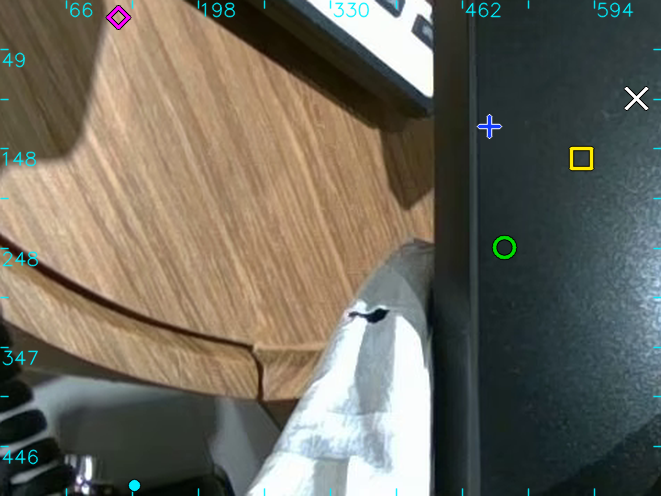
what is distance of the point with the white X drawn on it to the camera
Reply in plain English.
The camera is 9.4 centimetres from the point with the white X drawn on it.
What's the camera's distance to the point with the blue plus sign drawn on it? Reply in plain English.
It's roughly 9.5 centimetres from the lens.
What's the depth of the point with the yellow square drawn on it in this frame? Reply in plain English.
9.4 centimetres.
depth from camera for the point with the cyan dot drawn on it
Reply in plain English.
Roughly 76.7 centimetres.
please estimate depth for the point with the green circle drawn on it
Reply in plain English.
9.3 centimetres, roughly.
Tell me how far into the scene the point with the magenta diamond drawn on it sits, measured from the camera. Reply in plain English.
It's roughly 30.1 centimetres from the lens.
